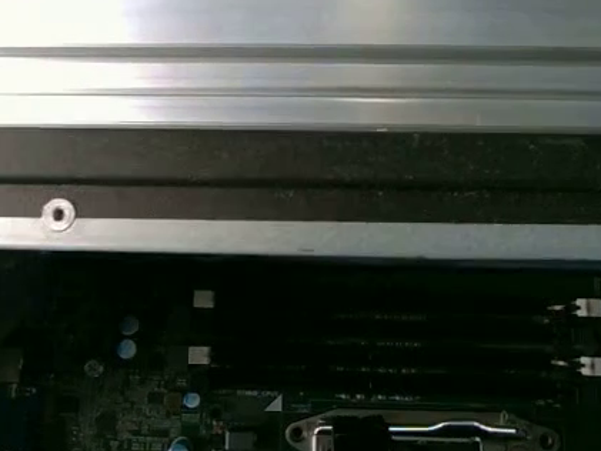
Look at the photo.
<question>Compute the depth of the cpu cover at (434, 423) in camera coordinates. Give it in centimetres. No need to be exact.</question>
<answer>around 22cm</answer>
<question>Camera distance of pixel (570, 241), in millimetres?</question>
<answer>around 82mm</answer>
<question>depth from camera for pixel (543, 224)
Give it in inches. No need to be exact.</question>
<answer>around 3in</answer>
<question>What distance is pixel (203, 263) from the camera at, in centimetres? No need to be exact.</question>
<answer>around 23cm</answer>
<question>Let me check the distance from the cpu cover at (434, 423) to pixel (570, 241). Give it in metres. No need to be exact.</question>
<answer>around 0.15m</answer>
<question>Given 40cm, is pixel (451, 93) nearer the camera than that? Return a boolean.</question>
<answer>true</answer>
